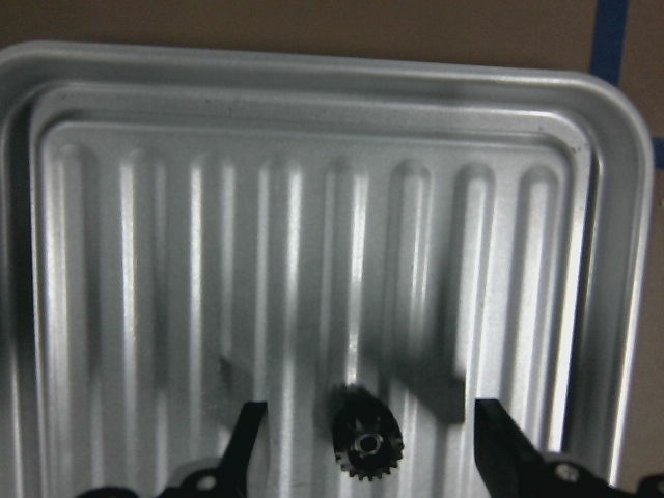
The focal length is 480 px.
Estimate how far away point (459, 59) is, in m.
0.148
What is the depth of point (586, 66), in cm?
15.1
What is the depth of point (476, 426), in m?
0.148
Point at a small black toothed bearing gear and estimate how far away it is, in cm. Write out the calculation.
Pixel: (367, 438)
Opposite edges: (333, 433), (400, 433)
Span in pixels = 400 - 333 = 67 px
Actual span ≈ 2.1 cm
Distance = focal length · actual span / span in pixels = 480 · 2.1 / 67 = 15.0 cm
